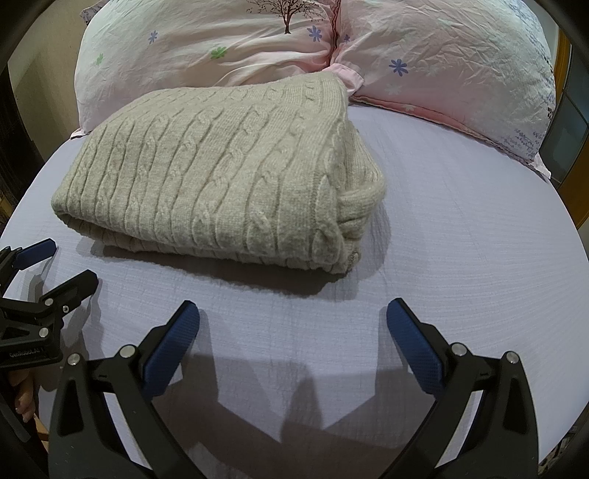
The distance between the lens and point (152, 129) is 98 millimetres.
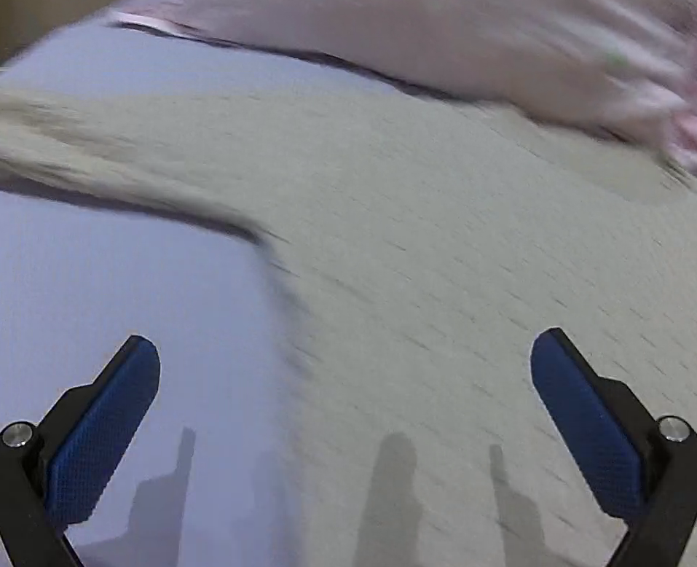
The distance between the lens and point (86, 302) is 163 millimetres.
